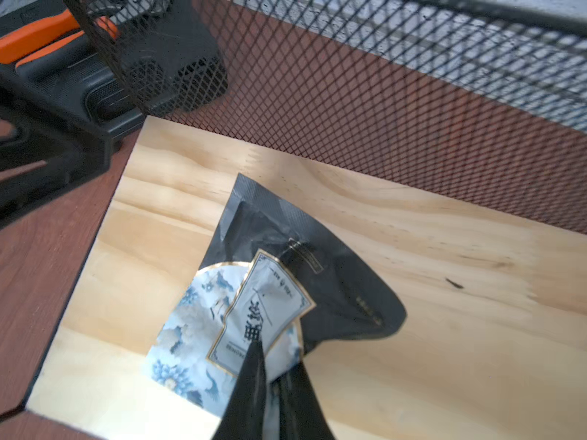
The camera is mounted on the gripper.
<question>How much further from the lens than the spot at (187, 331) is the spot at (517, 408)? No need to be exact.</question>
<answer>About 0.02 meters</answer>
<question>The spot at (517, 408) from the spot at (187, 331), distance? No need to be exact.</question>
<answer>About 0.15 meters</answer>
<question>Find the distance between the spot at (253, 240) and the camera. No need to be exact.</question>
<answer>About 0.11 meters</answer>
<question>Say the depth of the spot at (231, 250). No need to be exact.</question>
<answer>About 0.11 meters</answer>
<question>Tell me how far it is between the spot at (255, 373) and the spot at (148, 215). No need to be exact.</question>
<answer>About 0.11 meters</answer>
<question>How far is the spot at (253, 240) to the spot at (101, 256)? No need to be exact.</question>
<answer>About 0.09 meters</answer>
